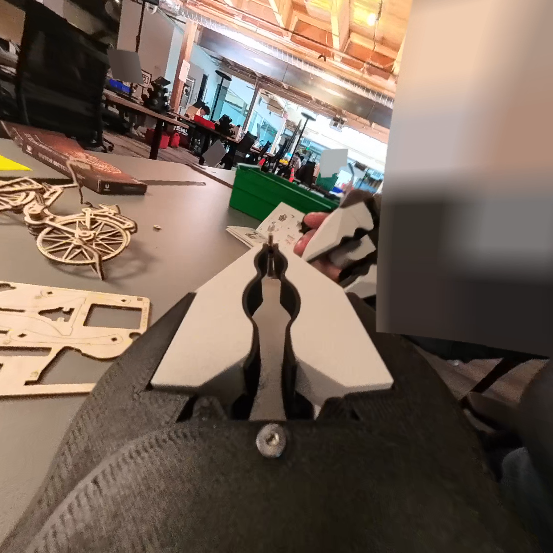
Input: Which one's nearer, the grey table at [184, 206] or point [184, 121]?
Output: the grey table at [184, 206]
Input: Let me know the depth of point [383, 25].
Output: 4182 millimetres
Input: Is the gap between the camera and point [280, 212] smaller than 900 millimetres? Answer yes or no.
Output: yes
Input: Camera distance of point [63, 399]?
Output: 134 millimetres
